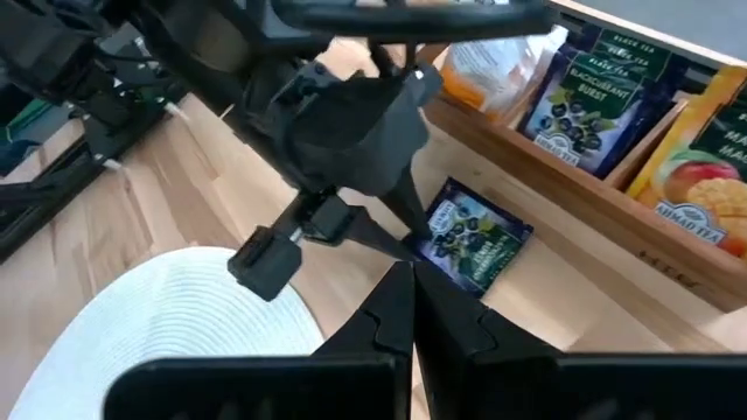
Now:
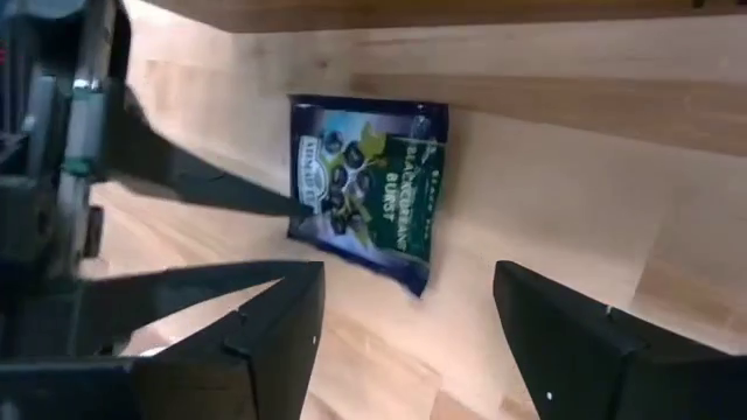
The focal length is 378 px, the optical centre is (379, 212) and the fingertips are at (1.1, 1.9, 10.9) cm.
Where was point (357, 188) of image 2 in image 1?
[466, 239]
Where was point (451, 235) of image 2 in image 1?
[498, 285]
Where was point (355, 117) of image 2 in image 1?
[481, 207]
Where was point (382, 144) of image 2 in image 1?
[490, 227]
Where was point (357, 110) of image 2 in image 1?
[484, 204]
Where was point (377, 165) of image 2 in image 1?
[483, 234]
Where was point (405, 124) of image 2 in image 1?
[508, 225]
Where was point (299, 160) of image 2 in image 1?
[437, 209]
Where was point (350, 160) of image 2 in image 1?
[469, 225]
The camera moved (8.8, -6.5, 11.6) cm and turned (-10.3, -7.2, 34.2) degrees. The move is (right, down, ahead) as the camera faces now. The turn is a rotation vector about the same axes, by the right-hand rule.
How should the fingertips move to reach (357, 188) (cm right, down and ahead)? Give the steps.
In image 1: (466, 239)
Lens distortion: small
Without the rotation = (466, 239) rotated by (10.3, 7.2, -34.2) degrees = (497, 103)
Parallax in x = 497 − 357 = 140 px
Pixels from centre = 497 − 379 = 118 px
Depth = (focal length × move right − pixels from centre × move ahead) / parallax = (378 × 8.8 − 118 × 11.6) / 140 = (3326.4 − 1368.8) / 140 = 1957.6 / 140 = 14.0 cm
Right of the camera = (x − centre x) × depth / focal length = (357 − 379) × 14.0 / 378 = -0.8 cm
Down from the camera = (y − centre y) × depth / focal length = (188 − 212) × 14.0 / 378 = -0.9 cm
From the fingertips = (right, down, depth) − fingertips = (-0.8, -0.9, 14.0) − (1.1, 1.9, 10.9) = (-1.9, -2.8, 3.1) cm
Is that point where the fingertips would close? no
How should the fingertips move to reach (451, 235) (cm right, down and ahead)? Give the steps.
In image 1: (498, 285)
Lens distortion: small
Without the rotation = (498, 285) rotated by (10.3, 7.2, -34.2) degrees = (552, 125)
Parallax in y = 125 − 235 = -110 px
Pixels from centre = 125 − 212 = -87 px
Depth = (focal length × move down − pixels from centre × move ahead) / parallax = (378 × (-6.5) − (-87) × 11.6) / (-110) = (-2457 − (-1009.2)) / (-110) = -1447.8 / (-110) = 13.2 cm
Right of the camera = (x − centre x) × depth / focal length = (451 − 379) × 13.2 / 378 = 2.5 cm
Down from the camera = (y − centre y) × depth / focal length = (235 − 212) × 13.2 / 378 = 0.8 cm
From the fingertips = (right, down, depth) − fingertips = (2.5, 0.8, 13.2) − (1.1, 1.9, 10.9) = (1.4, -1.1, 2.3) cm
Is that point where the fingertips would close? no
